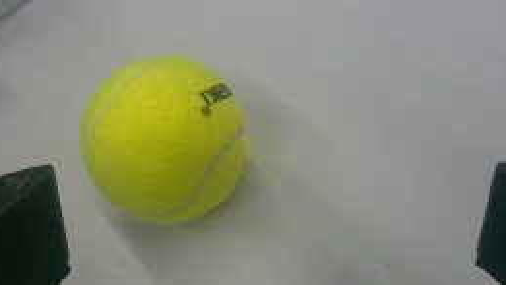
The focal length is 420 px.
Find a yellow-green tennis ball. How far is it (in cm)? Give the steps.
Pixel: (163, 121)
Edges: (82, 139), (245, 139)
Size in pixels = 245 - 82 = 163 px
Real size ≈ 6.0 cm
Depth = focal length · real size / size in pixels = 420 · 6.0 / 163 = 15.5 cm
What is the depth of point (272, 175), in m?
0.19
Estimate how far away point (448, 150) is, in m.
0.18
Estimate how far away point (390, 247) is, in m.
0.16
